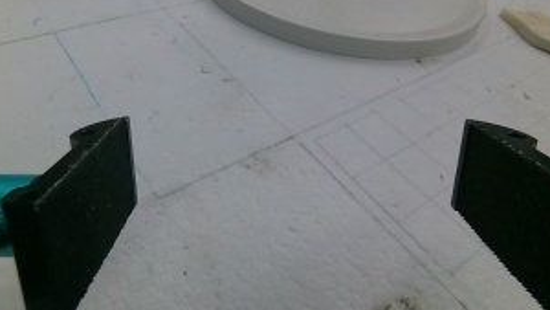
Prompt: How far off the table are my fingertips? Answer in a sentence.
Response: The fingertips are 4.2 centimetres off the table.

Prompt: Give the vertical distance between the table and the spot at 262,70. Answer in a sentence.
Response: Measured up from the table, the spot at 262,70 is at 0.0 centimetres.

